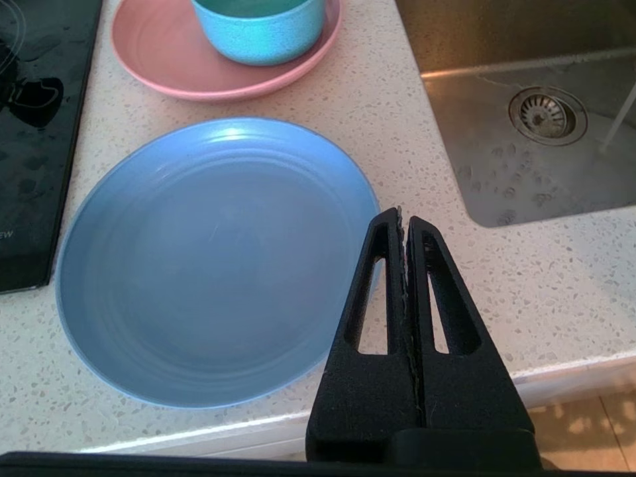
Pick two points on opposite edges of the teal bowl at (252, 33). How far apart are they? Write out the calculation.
True size ~ 9.5 cm
Opposite edges: (205, 33), (320, 33)
Size in pixels = 320 - 205 = 115 px
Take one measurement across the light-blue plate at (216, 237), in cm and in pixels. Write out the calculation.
True size ~ 20.4 cm
Opposite edges: (156, 404), (260, 117)
Size in pixels = sqrt((260 - 156)**2 + (404 - 117)**2) = 305 px
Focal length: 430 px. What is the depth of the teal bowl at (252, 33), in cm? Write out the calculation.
Distance from the camera = focal length * true size / size in pixels = 430 * 9.5 / 115 = 35.5 cm
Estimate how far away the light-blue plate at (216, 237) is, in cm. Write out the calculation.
Distance from the camera = focal length * true size / size in pixels = 430 * 20.4 / 305 = 28.8 cm
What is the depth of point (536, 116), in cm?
66.3
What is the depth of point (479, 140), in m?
0.642
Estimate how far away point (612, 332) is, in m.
0.272
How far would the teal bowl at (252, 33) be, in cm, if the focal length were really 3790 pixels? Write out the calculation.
Distance from the camera = focal length * true size / size in pixels = 3790 * 9.5 / 115 = 313.1 cm
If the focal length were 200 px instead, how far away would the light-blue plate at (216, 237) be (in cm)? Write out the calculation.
Distance from the camera = focal length * true size / size in pixels = 200 * 20.4 / 305 = 13.4 cm
